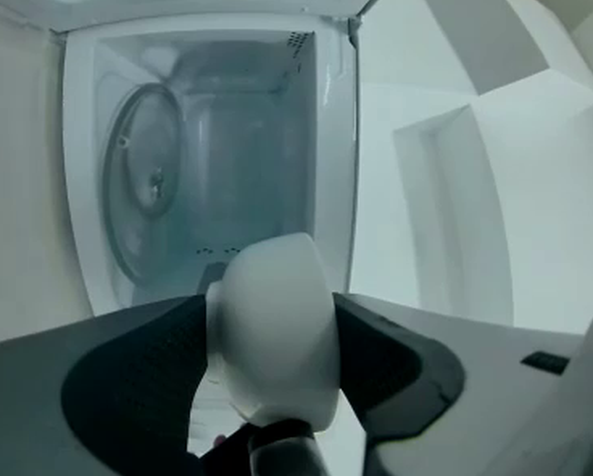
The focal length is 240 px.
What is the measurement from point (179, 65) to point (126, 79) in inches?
3.36

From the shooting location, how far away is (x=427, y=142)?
61.2 centimetres

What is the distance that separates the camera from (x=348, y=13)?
11.6 cm

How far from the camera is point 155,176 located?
0.864 feet

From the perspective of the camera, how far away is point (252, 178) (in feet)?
1.402

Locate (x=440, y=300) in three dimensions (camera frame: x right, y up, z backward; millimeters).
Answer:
(362, -172, -594)

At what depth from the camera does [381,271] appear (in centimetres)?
56.9

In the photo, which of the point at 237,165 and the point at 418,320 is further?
the point at 237,165

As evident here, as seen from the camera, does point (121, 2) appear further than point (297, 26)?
No

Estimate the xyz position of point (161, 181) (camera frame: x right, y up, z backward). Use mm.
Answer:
(-177, 68, -285)

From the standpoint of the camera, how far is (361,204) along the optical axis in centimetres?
56.8

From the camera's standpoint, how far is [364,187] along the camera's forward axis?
571 mm

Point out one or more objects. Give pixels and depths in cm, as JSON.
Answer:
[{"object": "bowl", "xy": [276, 325], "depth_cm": 9.9}]

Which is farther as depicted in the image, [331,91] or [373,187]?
[373,187]

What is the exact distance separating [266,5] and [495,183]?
1.936 ft

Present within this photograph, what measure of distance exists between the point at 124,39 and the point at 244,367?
0.225 meters

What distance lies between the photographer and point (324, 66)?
0.145 meters

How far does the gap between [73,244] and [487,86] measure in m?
0.788
